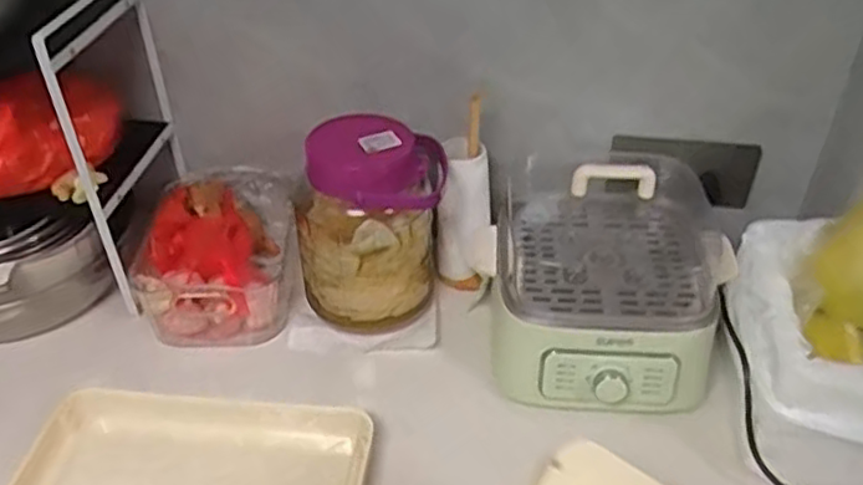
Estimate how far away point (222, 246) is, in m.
0.928
